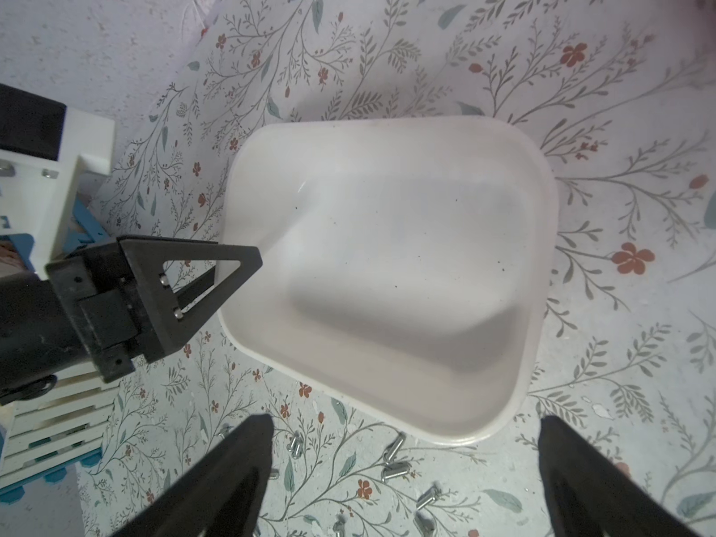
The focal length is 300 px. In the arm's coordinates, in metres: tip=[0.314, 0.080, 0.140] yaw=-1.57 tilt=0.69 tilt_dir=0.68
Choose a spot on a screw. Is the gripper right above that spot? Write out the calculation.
Screw: pixel (399, 468)
Spot straight below the gripper: (491, 350)
Error right in the image: about -0.072 m
Error up in the image: about -0.095 m
Image right, in the arm's axes = (cos(yaw), sin(yaw)) = (cos(-1.57), sin(-1.57)) = (0.001, -1.000)
Image up, in the arm's axes = (-sin(yaw), cos(yaw)) = (1.000, 0.001)
Move = error right * image right + error up * image up = -0.072 * (0.001, -1.000) + (-0.095) * (1.000, 0.001) = (-0.095, 0.072) m
New position = tip + move = (0.314, 0.080) + (-0.095, 0.072) = (0.219, 0.152) m
Distance to move = sqrt((-0.095)^2 + 0.072^2) = 0.119 m
Lined up (within 0.02 m)? 0.119 >= 0.02, so no
